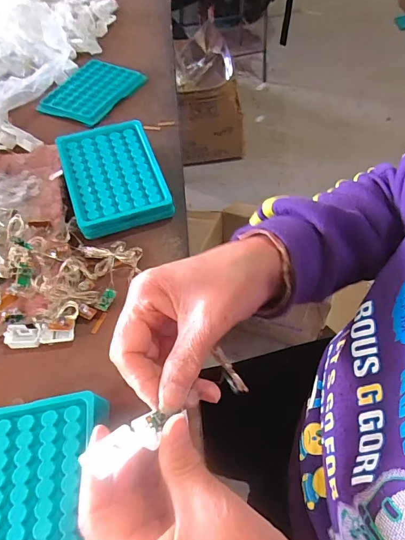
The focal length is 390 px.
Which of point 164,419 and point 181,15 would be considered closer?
point 164,419

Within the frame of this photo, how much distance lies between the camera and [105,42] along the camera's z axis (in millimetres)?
670

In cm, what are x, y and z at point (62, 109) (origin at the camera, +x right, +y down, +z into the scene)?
(-18.1, -21.1, 55.3)

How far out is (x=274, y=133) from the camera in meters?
1.710

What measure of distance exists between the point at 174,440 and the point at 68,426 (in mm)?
119

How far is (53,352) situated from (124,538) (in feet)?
0.677

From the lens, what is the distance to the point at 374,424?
0.813 feet

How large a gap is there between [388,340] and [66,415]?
0.238 m

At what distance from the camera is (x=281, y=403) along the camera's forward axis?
479 mm

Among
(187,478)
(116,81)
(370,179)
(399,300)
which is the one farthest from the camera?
(116,81)

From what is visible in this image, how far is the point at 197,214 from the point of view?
48.09 inches

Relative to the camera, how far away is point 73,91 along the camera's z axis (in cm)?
57.1

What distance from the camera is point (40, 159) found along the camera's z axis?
493 mm

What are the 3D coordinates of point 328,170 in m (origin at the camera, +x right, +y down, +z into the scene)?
(0.518, -0.405, 1.564)

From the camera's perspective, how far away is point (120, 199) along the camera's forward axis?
425 millimetres

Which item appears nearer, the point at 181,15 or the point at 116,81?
the point at 116,81

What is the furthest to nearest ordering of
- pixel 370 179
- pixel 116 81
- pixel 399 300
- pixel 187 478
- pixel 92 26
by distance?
pixel 92 26
pixel 116 81
pixel 370 179
pixel 399 300
pixel 187 478

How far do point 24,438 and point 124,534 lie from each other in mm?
136

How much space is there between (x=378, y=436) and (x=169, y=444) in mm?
140

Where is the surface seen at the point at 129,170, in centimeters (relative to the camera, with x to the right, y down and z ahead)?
(-7.7, -10.8, 44.4)

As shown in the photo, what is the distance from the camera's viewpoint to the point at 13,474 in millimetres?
274

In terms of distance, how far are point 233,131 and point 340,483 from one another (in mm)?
1396

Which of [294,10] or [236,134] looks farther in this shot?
[294,10]
